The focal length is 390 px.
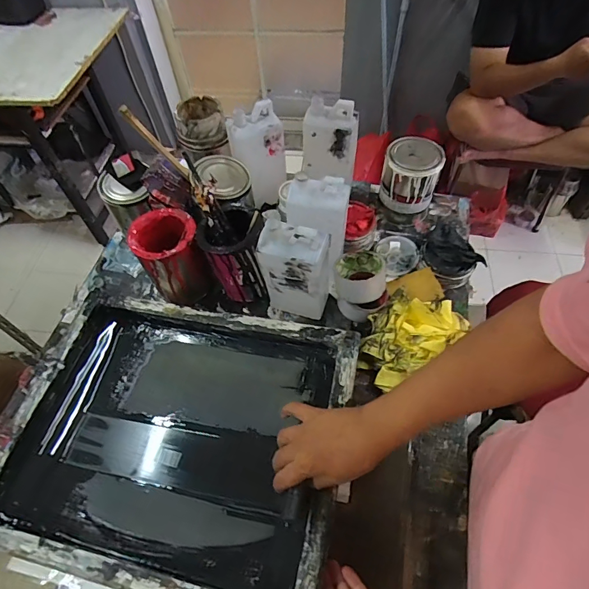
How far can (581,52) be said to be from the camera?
1058 millimetres

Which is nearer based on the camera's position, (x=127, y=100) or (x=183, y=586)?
(x=183, y=586)

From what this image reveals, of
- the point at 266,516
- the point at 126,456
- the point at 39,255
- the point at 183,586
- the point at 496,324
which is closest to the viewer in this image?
the point at 496,324

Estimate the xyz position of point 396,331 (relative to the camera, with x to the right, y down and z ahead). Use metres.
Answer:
(0.171, 0.062, 0.657)

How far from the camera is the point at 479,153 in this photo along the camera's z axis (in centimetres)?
144.2

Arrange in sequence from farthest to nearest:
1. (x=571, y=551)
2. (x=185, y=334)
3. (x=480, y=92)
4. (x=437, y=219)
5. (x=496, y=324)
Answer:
(x=480, y=92) > (x=437, y=219) > (x=185, y=334) > (x=496, y=324) > (x=571, y=551)

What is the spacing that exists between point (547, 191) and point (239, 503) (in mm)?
2013

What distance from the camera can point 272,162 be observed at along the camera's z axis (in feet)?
2.54

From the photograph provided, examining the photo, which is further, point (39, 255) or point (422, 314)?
point (39, 255)

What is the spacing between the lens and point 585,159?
142.1 cm

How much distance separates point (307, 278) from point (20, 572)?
1.867ft

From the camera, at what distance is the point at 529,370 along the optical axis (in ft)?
1.25

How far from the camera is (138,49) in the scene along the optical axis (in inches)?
79.22

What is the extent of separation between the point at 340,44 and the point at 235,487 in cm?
196.6

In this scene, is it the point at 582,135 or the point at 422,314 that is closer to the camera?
the point at 422,314

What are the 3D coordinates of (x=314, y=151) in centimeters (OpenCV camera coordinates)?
(3.8, -27.5, 75.5)

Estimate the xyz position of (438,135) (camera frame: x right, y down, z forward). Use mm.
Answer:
(647, -715, 1768)

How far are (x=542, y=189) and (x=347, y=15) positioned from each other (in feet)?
4.13

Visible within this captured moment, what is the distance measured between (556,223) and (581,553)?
2.00m

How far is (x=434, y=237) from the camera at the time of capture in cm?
76.2

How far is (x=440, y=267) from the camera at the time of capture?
73.2 centimetres

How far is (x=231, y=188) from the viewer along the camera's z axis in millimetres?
684

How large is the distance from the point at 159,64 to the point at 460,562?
8.046 feet
